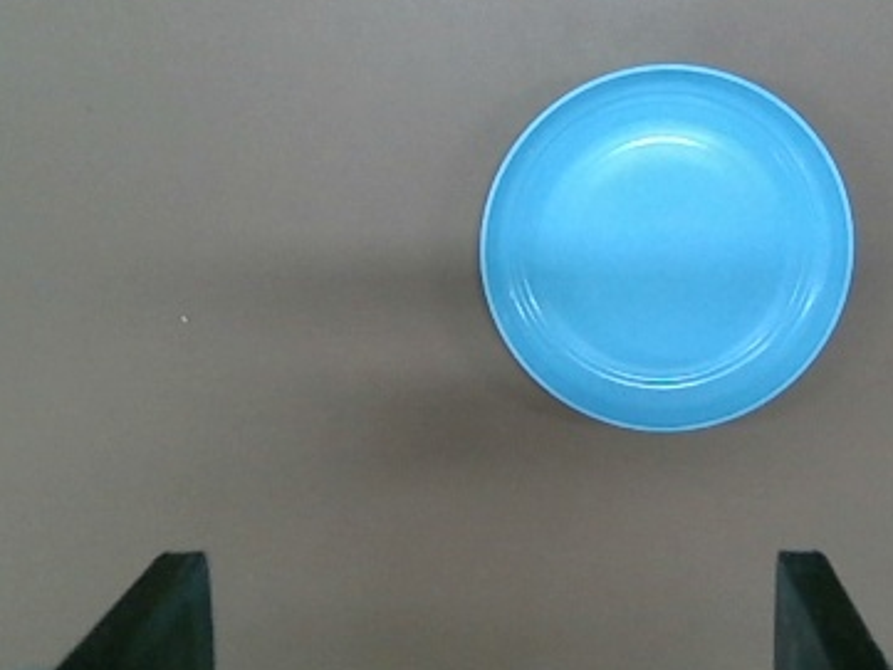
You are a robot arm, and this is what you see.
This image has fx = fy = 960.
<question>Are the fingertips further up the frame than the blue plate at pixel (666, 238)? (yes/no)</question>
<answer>no</answer>
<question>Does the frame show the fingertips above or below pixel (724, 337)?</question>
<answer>below</answer>
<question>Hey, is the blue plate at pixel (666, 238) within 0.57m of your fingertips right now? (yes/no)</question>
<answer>yes</answer>
